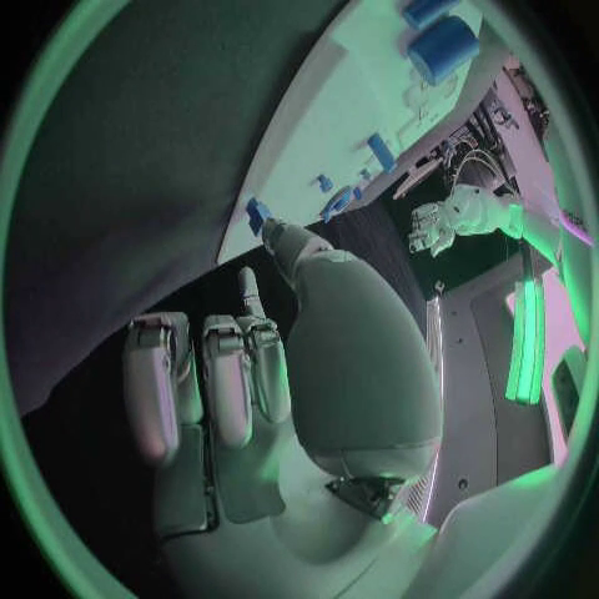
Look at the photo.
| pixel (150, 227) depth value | 86 mm |
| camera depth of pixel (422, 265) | 2201 mm |
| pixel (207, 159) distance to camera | 82 mm |
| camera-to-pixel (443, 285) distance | 2047 mm |
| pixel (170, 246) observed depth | 117 mm |
